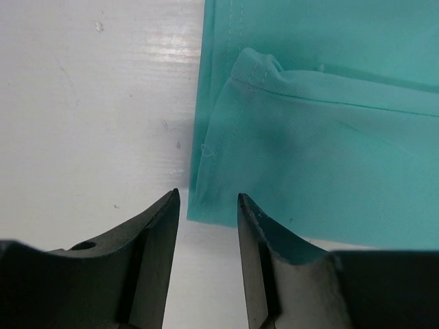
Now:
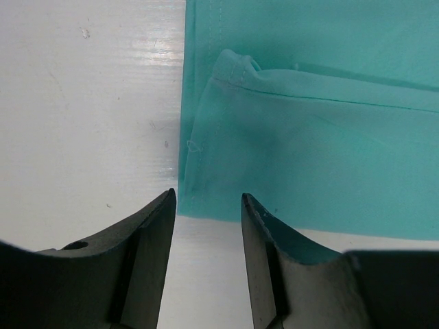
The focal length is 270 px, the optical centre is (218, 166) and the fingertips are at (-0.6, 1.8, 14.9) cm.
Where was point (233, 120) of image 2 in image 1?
[250, 124]
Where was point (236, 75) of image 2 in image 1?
[257, 76]
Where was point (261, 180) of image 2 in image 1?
[277, 187]
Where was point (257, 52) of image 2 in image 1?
[279, 51]
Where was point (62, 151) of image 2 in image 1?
[71, 149]
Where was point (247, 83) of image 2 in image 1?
[268, 85]
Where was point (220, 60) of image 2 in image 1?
[240, 60]
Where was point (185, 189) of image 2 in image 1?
[196, 194]
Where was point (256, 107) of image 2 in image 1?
[276, 111]
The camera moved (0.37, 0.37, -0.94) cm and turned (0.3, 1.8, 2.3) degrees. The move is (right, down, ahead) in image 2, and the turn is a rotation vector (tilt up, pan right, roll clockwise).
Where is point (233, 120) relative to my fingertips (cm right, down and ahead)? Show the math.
In image 1: (250, 124)
Lens distortion: small
With the camera's turn undone = (250, 124) rotated by (-0.3, -1.8, -2.3) degrees = (240, 124)
Disparity in x = 240 − 233 = 7 px, too small to triangulate
Depth ≈ 16.9 cm
Right of the camera = (x − centre x) × depth / focal length = (233 − 218) × 16.9 / 270 = 0.9 cm
Down from the camera = (y − centre y) × depth / focal length = (120 − 166) × 16.9 / 270 = -2.9 cm
Offset = (right, down, depth) − fingertips = (0.9, -2.9, 16.9) − (-0.6, 1.8, 14.9) = (1.5, -4.7, 2.0) cm
Between the fingers? no
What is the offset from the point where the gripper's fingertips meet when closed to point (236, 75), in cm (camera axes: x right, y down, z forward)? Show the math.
In image 1: (257, 76)
Lens distortion: small
With the camera's turn undone = (257, 76) rotated by (-0.3, -1.8, -2.3) degrees = (245, 77)
Disparity in x = 245 − 236 = 9 px, too small to triangulate
Depth ≈ 14.1 cm
Right of the camera = (x − centre x) × depth / focal length = (236 − 218) × 14.1 / 270 = 0.9 cm
Down from the camera = (y − centre y) × depth / focal length = (75 − 166) × 14.1 / 270 = -4.8 cm
Offset = (right, down, depth) − fingertips = (0.9, -4.8, 14.1) − (-0.6, 1.8, 14.9) = (1.5, -6.6, -0.8) cm
Between the fingers? no
